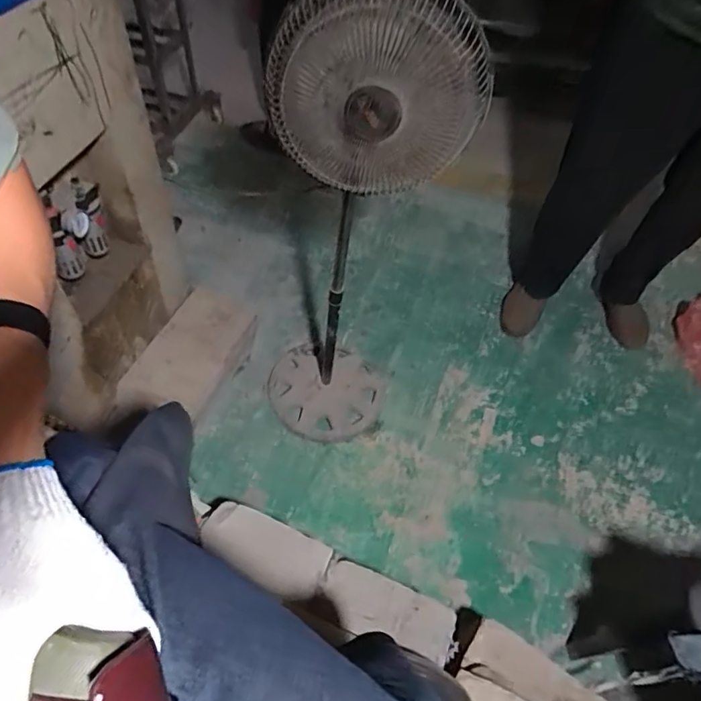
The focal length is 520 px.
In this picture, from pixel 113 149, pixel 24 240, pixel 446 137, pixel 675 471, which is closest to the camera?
pixel 24 240

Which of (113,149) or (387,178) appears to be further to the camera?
(113,149)

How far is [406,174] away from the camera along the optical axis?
0.676 meters

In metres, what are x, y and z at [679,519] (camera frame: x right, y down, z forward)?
(0.772, 0.398, 1.279)

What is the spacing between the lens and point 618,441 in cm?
137.5

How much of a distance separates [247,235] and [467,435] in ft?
2.982

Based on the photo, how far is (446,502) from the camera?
4.005 feet

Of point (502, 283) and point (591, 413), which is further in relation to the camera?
point (502, 283)

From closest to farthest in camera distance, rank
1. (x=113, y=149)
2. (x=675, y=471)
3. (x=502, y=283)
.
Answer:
1. (x=113, y=149)
2. (x=675, y=471)
3. (x=502, y=283)

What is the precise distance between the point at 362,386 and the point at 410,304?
12.85 inches

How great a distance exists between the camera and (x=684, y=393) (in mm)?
1444

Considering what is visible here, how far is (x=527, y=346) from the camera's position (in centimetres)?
153.2

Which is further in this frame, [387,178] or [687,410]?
[687,410]

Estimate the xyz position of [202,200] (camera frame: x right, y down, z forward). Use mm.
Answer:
(-511, -517, 1763)

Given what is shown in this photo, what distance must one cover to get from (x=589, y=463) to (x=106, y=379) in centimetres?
119.5

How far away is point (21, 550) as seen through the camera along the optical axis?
0.823ft

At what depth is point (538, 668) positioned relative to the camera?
88.3 cm

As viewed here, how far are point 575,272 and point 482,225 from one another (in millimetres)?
322

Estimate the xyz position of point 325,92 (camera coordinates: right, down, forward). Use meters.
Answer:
(-0.029, -0.296, 0.593)

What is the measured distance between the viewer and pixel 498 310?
5.189 feet

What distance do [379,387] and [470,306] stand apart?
16.44 inches

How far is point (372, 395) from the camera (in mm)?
1338

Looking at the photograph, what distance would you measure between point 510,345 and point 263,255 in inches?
30.77
